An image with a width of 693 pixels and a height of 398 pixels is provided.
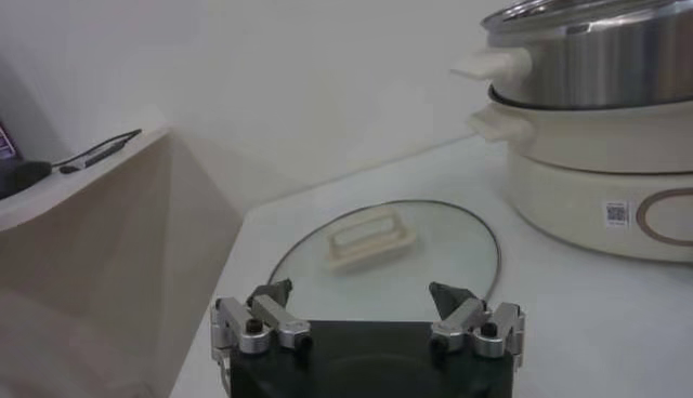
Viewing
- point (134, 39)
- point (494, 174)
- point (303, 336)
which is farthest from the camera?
point (134, 39)

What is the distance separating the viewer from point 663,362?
0.242 metres

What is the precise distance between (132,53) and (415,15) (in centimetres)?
47.5

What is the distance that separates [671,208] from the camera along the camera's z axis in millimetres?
270

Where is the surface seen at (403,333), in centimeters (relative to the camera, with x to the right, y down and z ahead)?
(2.4, 5.7, 15.2)

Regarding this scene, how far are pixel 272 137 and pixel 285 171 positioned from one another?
0.229 ft

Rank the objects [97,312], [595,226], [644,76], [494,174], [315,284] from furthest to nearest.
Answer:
[97,312] → [494,174] → [315,284] → [595,226] → [644,76]

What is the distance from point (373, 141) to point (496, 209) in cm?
29.2

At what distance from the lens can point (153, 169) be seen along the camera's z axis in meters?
0.678

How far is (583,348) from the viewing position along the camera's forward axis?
26.6 cm

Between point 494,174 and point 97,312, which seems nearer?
point 494,174

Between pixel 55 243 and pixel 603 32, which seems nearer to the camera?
pixel 603 32

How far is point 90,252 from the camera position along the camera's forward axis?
0.747 meters

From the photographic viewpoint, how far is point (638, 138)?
25.8cm

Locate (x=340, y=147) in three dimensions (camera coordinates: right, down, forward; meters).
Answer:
(-0.014, -0.101, 0.676)

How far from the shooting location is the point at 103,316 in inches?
32.36

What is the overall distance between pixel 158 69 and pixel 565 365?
687 millimetres

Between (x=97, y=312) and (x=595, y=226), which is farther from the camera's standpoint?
(x=97, y=312)

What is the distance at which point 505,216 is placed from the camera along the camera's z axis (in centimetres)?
43.2

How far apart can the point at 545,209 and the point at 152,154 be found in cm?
65.3

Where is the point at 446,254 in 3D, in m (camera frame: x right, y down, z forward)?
(0.112, 0.061, 0.406)

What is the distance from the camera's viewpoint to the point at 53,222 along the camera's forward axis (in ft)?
2.332

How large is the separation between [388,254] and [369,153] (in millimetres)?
292
